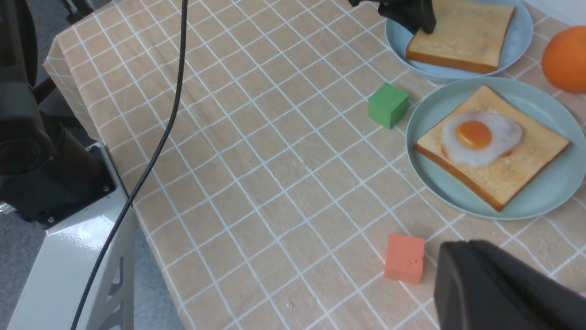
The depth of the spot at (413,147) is 19 inches.
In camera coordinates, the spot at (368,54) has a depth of 23 inches.
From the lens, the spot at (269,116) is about 22 inches away.
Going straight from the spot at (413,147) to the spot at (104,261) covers 15 inches.
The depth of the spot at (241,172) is 20 inches.
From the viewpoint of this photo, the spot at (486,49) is 21 inches away.
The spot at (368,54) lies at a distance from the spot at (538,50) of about 9 inches.
